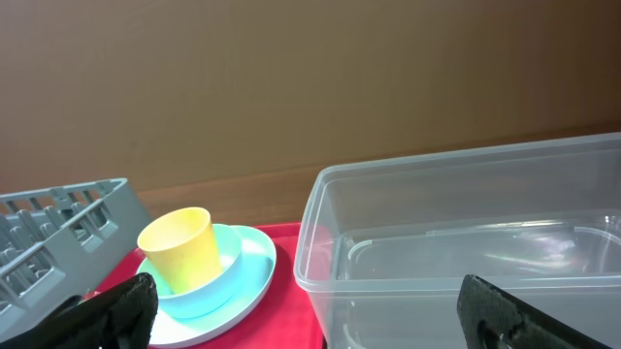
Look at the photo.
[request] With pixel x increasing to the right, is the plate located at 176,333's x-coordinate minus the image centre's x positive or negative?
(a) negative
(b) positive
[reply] a
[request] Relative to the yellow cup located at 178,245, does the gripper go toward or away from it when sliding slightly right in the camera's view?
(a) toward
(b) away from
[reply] b
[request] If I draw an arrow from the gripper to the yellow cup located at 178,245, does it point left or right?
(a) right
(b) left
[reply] b
